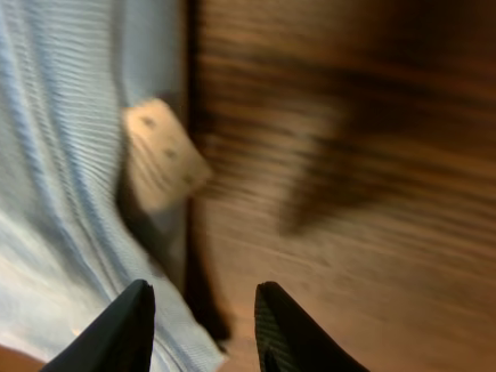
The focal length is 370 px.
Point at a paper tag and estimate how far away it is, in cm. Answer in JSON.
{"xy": [167, 168], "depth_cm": 10.1}
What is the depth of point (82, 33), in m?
0.086
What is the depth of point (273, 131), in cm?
8.7
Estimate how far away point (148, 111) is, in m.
0.093
